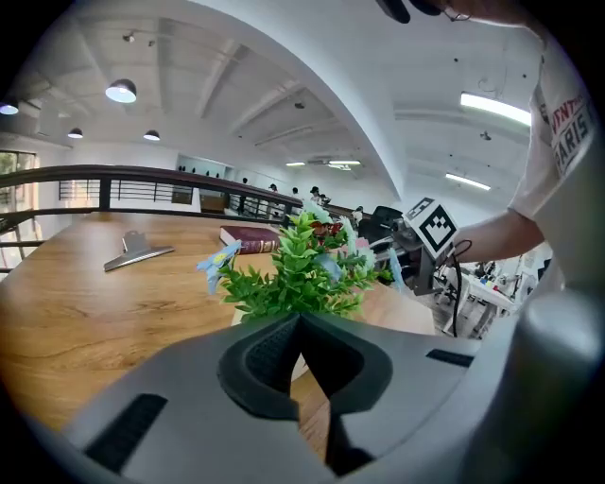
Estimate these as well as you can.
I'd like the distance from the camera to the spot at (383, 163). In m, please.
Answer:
About 2.24 m
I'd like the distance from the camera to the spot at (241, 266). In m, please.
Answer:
About 0.34 m
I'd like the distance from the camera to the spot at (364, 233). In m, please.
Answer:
About 1.38 m
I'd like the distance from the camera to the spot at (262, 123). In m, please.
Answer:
About 3.70 m
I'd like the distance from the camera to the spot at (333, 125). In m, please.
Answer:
About 3.06 m
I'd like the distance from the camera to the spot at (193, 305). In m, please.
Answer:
About 0.18 m
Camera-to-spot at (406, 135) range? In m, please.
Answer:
About 2.44 m
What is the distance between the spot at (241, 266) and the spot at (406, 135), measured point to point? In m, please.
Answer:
About 4.29 m
